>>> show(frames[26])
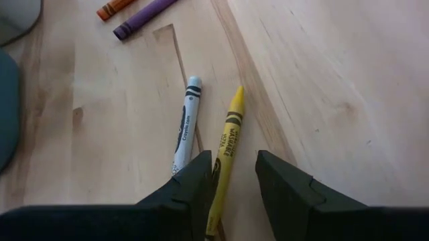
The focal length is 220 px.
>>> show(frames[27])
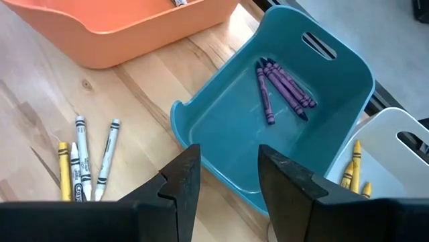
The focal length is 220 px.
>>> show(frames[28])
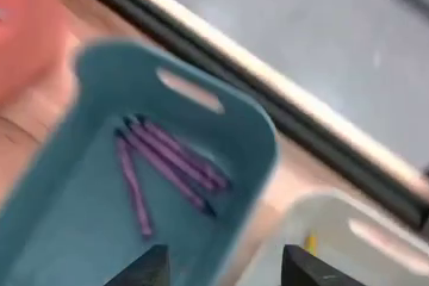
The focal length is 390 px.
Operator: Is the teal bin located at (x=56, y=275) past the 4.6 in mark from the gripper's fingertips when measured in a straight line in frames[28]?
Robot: Yes.
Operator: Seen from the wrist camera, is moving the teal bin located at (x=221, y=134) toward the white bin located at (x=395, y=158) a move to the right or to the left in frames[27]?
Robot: Right.
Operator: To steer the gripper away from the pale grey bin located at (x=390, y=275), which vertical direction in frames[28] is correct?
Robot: Up.
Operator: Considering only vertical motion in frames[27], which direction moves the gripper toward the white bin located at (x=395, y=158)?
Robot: Down.
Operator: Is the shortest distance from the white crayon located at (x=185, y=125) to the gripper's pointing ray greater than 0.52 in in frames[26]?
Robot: Yes.
